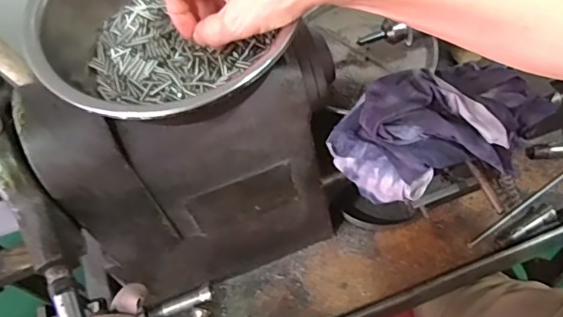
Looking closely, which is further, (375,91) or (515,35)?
(375,91)

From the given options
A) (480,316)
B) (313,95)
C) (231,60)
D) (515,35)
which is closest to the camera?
(515,35)

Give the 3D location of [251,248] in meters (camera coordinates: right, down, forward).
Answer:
(-0.032, 0.099, 0.580)

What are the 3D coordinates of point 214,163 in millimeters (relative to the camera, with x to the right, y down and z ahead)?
(-55, 4, 445)

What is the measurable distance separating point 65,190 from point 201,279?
0.232 m

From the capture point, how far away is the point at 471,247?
58.6 centimetres

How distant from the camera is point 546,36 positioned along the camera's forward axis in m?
0.290

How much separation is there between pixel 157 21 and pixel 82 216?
0.165 metres

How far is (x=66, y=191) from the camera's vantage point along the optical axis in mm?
411

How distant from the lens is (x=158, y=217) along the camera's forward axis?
47.7cm

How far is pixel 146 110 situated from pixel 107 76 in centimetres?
9.8

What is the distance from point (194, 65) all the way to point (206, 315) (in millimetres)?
304

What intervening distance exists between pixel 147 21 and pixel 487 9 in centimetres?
25.0

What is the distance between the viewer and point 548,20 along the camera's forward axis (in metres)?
0.285

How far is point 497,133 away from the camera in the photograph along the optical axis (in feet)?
1.287

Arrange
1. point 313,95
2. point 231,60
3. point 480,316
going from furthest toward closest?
point 480,316
point 313,95
point 231,60

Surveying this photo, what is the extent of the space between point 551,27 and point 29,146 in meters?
0.358

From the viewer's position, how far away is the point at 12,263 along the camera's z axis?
1.443 ft

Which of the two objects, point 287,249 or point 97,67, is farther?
point 287,249

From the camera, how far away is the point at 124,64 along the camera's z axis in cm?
39.2

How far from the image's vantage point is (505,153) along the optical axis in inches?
16.25

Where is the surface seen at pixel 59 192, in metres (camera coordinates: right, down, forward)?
(-0.164, 0.025, 0.410)

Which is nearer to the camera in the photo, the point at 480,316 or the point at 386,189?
the point at 386,189
